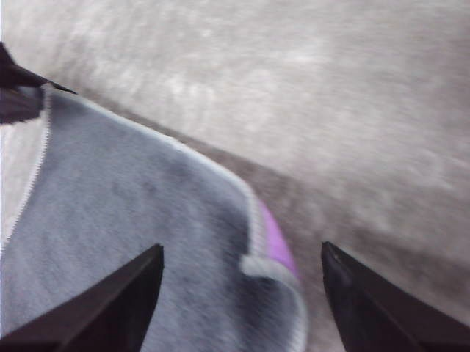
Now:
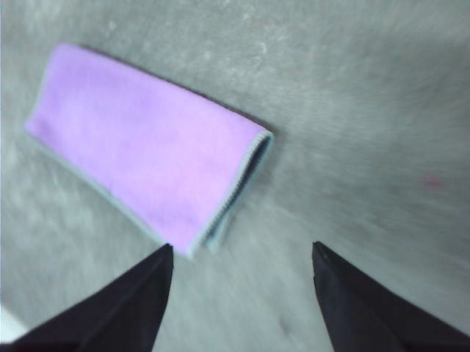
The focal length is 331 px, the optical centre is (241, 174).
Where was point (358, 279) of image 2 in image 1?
on the gripper
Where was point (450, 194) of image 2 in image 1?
out of view
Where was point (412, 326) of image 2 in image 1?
on the gripper
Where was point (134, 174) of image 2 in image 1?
out of view
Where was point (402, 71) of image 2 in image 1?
out of view
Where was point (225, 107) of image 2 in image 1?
out of view
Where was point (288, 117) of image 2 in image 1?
out of view
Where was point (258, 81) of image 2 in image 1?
out of view
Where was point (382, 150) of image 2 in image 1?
out of view
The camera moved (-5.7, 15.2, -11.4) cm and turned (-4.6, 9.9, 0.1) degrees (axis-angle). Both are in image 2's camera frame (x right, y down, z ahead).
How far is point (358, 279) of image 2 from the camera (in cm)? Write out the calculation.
Same point in image 1: it moves with the camera, so can't triangulate
Depth by eye ≈ 9.6 cm
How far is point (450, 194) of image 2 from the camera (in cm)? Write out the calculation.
Same point in image 1: out of view, so can't triangulate
Depth by eye ≈ 20.2 cm
